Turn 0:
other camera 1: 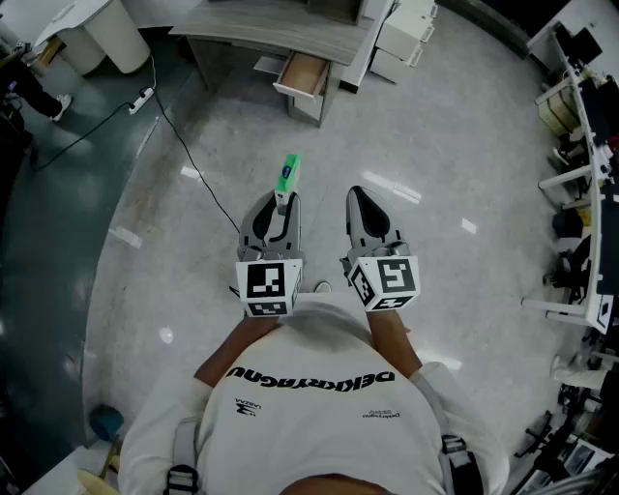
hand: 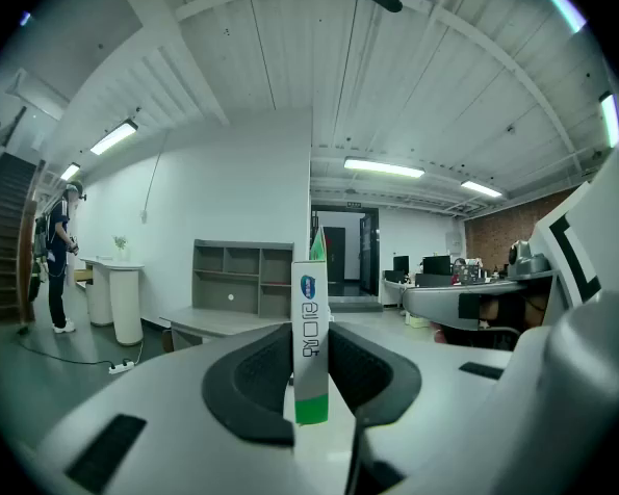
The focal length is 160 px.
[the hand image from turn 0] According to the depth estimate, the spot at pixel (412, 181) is 2.76 meters from the camera.
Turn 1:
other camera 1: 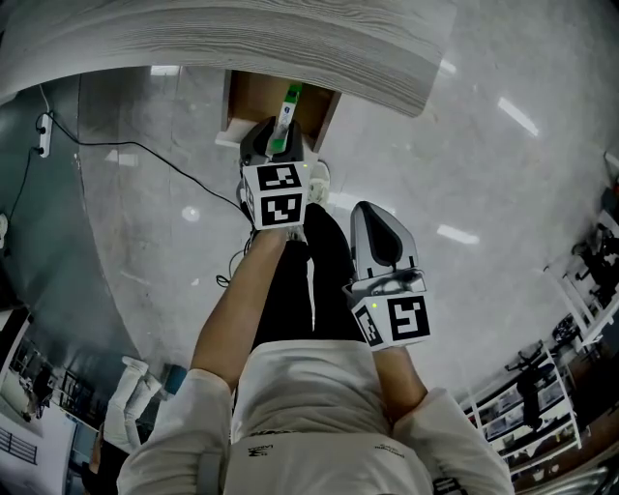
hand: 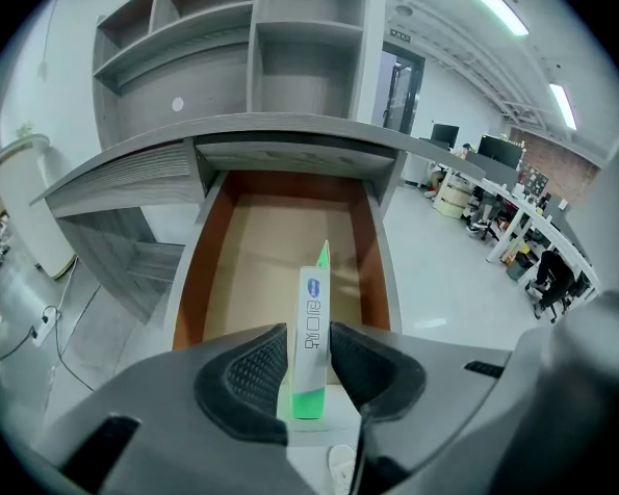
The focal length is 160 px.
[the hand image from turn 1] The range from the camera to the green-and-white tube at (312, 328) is 0.09 meters.
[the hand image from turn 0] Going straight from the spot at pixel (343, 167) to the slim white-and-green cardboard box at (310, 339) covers 2.98 meters.
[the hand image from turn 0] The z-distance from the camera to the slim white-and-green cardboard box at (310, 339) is 0.09 meters.
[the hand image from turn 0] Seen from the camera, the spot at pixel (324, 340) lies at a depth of 0.09 meters.
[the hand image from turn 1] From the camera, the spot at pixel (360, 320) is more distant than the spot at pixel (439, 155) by 0.07 meters.
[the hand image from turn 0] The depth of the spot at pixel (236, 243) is 1.21 meters.
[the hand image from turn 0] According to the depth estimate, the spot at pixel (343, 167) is 2.61 meters from the camera.
